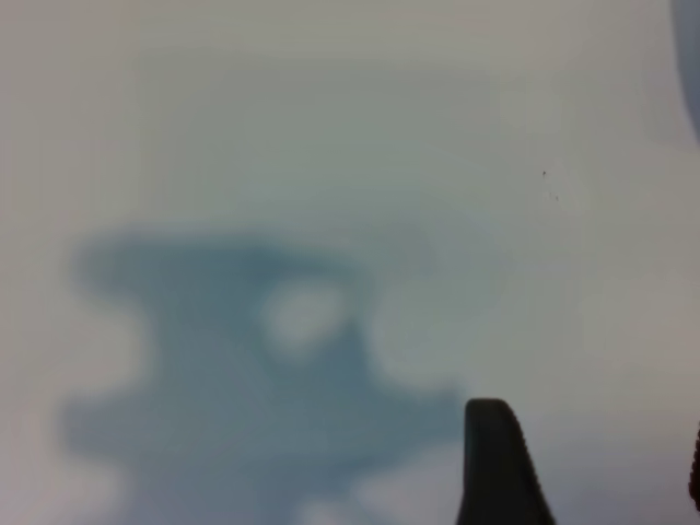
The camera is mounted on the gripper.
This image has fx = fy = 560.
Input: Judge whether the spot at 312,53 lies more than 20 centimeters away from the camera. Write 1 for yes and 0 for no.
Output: 1
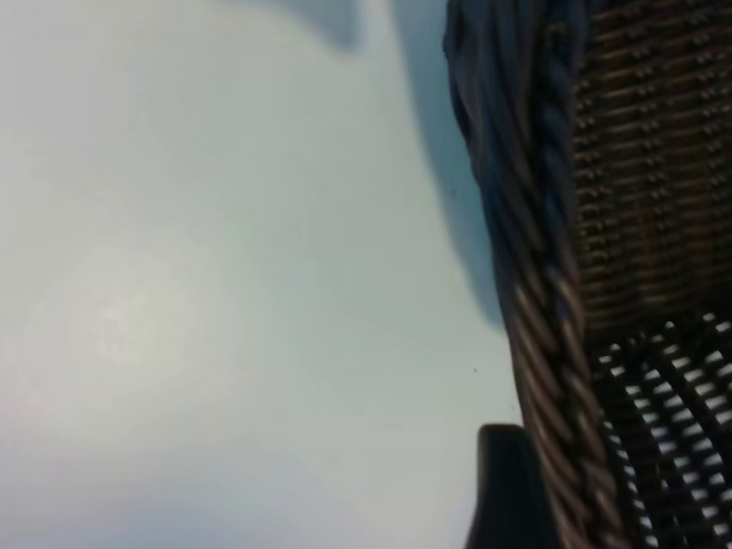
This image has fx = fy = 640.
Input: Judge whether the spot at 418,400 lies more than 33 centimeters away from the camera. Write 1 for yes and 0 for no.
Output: 0
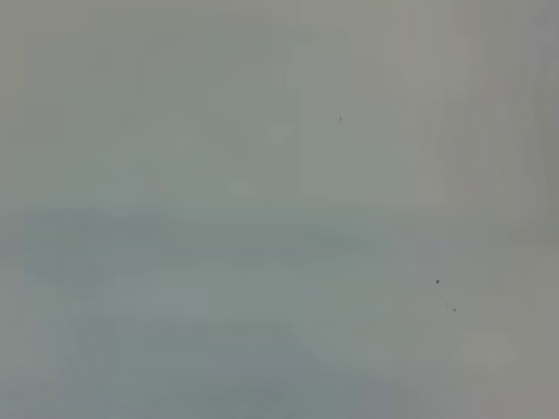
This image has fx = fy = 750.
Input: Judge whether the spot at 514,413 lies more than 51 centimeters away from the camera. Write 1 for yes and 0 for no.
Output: 0
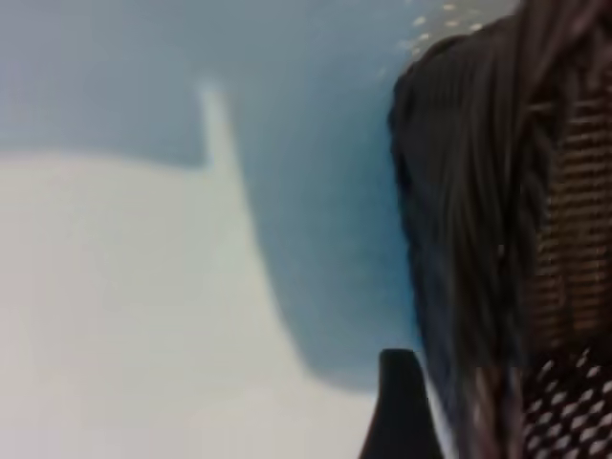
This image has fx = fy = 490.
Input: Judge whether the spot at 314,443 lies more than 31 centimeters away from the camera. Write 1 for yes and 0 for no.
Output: 0
